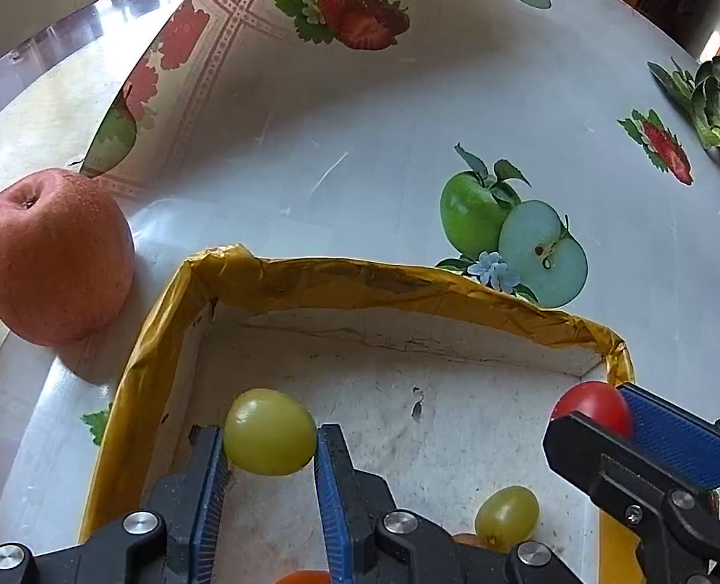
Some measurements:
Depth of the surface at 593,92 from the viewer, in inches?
11.0

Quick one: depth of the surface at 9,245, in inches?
4.7

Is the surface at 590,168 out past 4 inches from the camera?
Yes.

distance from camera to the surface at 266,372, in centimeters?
16.9

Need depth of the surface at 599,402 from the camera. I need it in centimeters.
11.7

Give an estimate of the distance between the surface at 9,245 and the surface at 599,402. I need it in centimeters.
20.1

